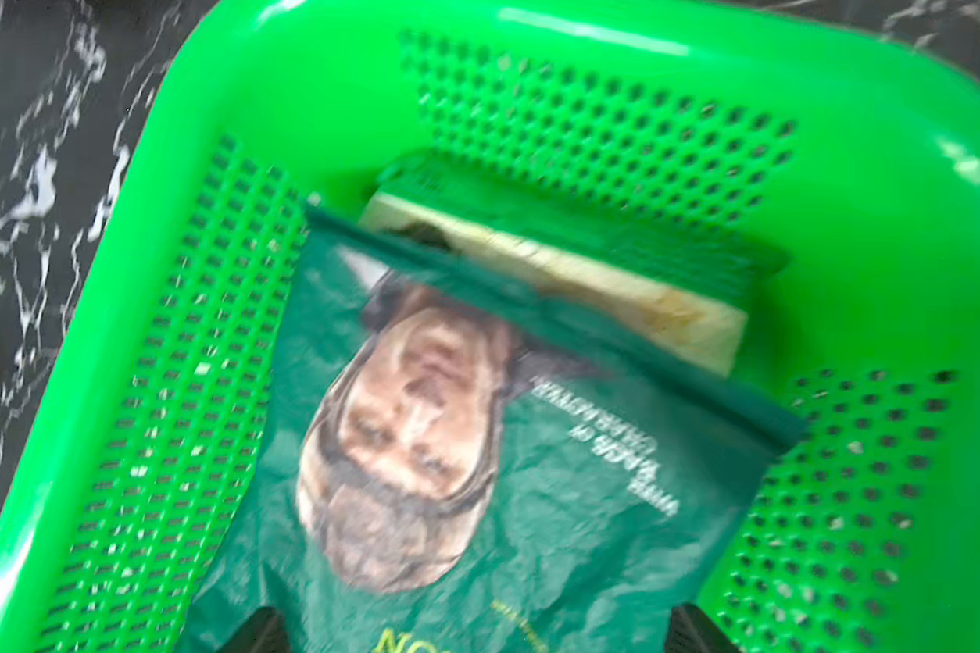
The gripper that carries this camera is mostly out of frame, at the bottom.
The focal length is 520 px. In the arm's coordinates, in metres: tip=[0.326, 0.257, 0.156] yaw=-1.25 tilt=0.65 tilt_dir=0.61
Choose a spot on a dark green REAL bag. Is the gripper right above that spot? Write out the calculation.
Dark green REAL bag: pixel (508, 476)
Where the gripper would land: (539, 525)
Gap right in the picture ≈ -0.010 m
Gap up in the picture ≈ 0.016 m
Picture right, in the arm's axes = (cos(yaw), sin(yaw)) = (cos(-1.25), sin(-1.25)) = (0.315, -0.949)
Picture up, in the arm's axes = (-sin(yaw), cos(yaw)) = (0.949, 0.315)
Move = gap right · picture right + gap up · picture up = -0.010 · (0.315, -0.949) + 0.016 · (0.949, 0.315) = (0.012, 0.015) m
Target = tip + move = (0.326, 0.257) + (0.012, 0.015) = (0.338, 0.272) m
Length of the move = √(0.012² + 0.015²) = 0.019 m
Lined up (within 0.02 m)? 0.019 < 0.02, so yes
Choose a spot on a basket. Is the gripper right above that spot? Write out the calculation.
Basket: pixel (700, 115)
Where the gripper would land: (539, 525)
Gap right in the picture ≈ 0.056 m
Gap up in the picture ≈ 0.121 m
Picture right, in the arm's axes = (cos(yaw), sin(yaw)) = (cos(-1.25), sin(-1.25)) = (0.315, -0.949)
Picture up, in the arm's axes = (-sin(yaw), cos(yaw)) = (0.949, 0.315)
Move = gap right · picture right + gap up · picture up = 0.056 · (0.315, -0.949) + 0.121 · (0.949, 0.315) = (0.132, -0.015) m
Target = tip + move = (0.326, 0.257) + (0.132, -0.015) = (0.458, 0.242) m
Length of the move = √(0.132² + (-0.015)²) = 0.133 m
Lined up (within 0.02 m)? 0.133 ≥ 0.02, so no
